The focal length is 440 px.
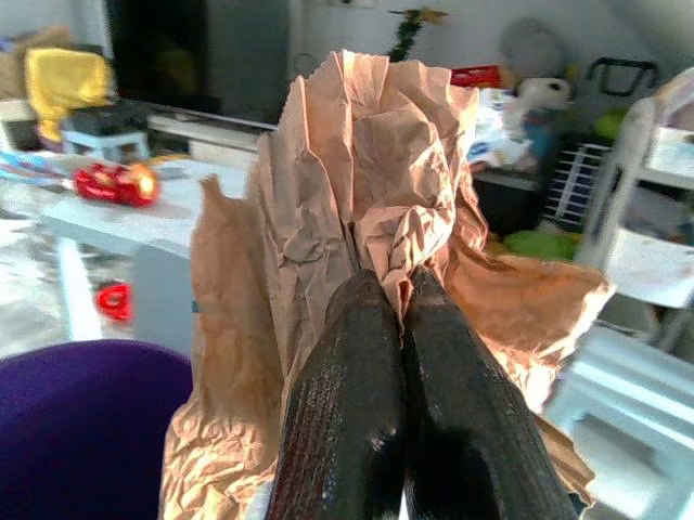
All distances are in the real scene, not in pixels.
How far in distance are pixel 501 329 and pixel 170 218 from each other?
1008 mm

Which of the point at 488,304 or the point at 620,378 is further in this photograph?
the point at 620,378

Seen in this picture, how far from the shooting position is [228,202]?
143 mm

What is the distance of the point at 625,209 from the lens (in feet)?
3.54

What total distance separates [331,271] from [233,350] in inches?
1.45

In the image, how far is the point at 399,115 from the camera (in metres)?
0.12

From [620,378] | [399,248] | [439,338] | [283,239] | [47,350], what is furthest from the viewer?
[620,378]

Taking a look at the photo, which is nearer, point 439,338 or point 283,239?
point 439,338

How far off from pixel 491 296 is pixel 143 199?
1.04 metres

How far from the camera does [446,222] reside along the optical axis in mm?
104

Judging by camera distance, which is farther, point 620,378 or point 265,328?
point 620,378

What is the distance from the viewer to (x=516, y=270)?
0.405 ft

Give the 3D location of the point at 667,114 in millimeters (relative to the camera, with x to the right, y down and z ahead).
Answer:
(714, -317, 980)

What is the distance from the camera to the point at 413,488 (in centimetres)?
6.5

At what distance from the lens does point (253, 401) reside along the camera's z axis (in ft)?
0.38

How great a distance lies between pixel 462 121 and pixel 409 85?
1.9 cm

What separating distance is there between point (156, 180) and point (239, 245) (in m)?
1.01

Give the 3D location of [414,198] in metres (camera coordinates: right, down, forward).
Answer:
(0.016, -0.014, 0.107)

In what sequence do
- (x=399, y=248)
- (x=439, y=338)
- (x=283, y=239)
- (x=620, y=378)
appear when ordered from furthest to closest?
(x=620, y=378) > (x=283, y=239) > (x=399, y=248) > (x=439, y=338)

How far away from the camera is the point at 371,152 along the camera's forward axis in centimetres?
11.7

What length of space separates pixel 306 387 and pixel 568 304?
0.08 metres

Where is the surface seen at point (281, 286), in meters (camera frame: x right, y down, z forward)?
(-0.018, 0.008, 0.121)

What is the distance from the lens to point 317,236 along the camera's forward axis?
0.372ft
